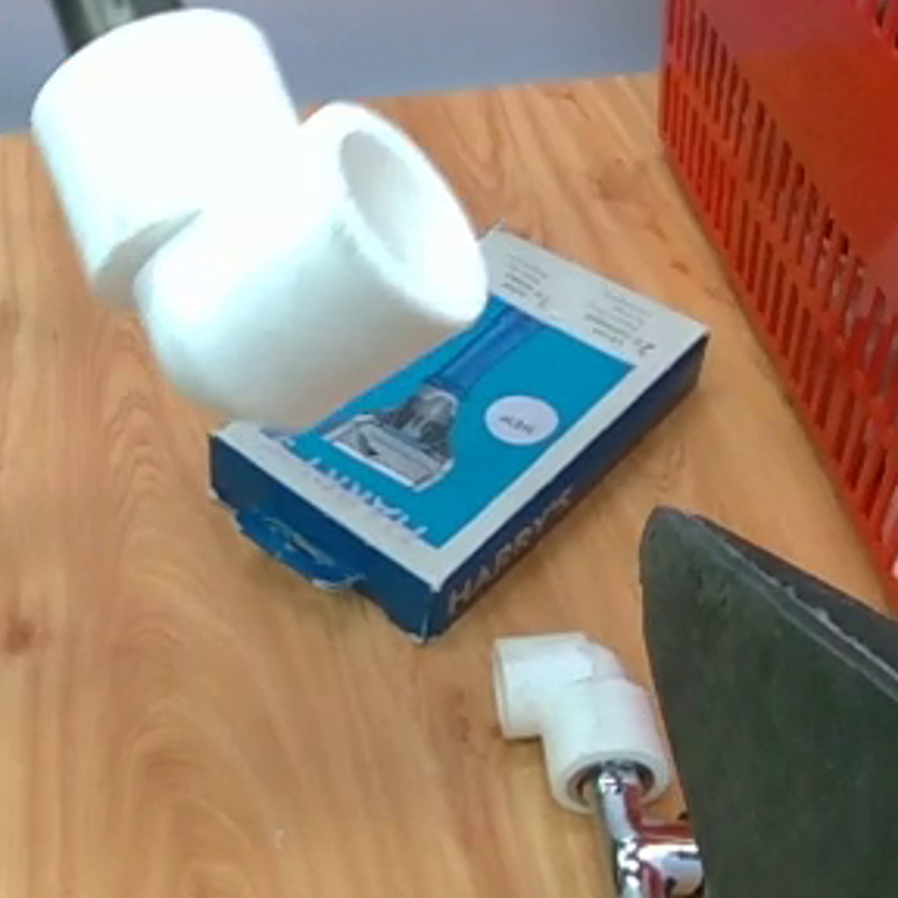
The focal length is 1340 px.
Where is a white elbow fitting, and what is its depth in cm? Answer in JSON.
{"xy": [266, 226], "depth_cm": 16.2}
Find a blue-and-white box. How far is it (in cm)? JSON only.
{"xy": [403, 497], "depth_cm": 50.4}
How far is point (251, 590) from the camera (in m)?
0.510
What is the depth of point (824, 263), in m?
0.508
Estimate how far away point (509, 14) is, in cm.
80.3
